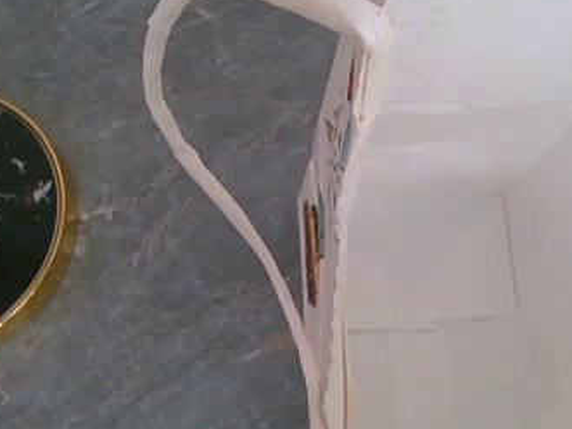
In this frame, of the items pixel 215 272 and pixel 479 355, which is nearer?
pixel 479 355

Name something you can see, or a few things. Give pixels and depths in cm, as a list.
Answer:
- grey desk [54,407]: 36.3 cm

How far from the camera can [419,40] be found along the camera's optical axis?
21.0cm

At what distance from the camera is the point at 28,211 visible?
37.7 cm

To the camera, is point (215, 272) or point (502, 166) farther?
point (215, 272)

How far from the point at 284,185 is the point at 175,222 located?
65 mm

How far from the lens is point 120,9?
1.430 feet

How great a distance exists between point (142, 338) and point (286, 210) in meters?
0.105

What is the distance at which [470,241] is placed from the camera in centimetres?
33.5

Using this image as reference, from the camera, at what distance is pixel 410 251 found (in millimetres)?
337

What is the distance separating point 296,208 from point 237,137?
5.6 cm

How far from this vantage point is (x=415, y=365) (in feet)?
1.065

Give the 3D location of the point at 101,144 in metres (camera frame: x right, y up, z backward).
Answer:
(-0.107, 0.040, -0.408)

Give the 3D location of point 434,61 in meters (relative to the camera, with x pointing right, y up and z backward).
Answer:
(0.049, 0.050, -0.222)

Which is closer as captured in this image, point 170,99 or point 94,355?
point 94,355

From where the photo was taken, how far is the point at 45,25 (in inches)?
17.16

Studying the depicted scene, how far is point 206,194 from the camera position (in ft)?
1.287

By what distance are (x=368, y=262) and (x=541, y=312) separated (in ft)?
0.283
